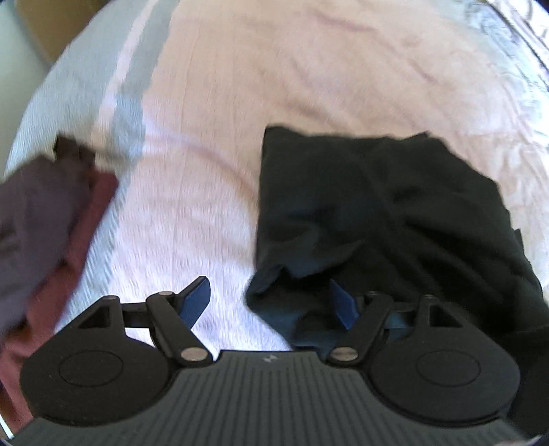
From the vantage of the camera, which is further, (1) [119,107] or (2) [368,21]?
(2) [368,21]

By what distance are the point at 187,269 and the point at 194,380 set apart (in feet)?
0.557

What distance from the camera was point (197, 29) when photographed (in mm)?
415

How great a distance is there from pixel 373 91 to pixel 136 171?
1.174 ft

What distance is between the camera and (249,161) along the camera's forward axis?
0.912 ft

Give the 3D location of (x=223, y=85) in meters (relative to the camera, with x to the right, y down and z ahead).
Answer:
(-0.073, -0.204, 0.342)

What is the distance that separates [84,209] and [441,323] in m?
0.292

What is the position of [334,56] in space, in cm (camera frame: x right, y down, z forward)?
(11.3, -29.7, 38.4)

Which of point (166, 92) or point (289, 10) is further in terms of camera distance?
point (289, 10)

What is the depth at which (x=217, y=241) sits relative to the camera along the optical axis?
9.15 inches

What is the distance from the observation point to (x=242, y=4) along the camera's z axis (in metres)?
0.482

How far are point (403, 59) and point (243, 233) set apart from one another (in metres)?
0.496

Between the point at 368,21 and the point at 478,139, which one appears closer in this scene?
the point at 478,139

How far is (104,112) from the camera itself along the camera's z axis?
0.321m

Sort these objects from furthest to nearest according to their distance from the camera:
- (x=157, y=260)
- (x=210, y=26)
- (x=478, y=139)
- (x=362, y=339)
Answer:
1. (x=210, y=26)
2. (x=478, y=139)
3. (x=157, y=260)
4. (x=362, y=339)

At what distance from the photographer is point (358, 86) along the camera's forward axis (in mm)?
347

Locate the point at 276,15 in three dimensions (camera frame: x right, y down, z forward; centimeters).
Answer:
(1.1, -47.8, 45.5)

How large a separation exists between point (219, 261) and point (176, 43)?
44.6cm

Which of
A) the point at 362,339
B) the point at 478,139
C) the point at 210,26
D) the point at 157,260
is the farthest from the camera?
the point at 210,26

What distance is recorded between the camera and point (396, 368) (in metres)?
0.053

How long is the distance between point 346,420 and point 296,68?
0.434 m

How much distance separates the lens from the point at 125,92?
0.338m

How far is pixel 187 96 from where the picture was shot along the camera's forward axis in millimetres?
331
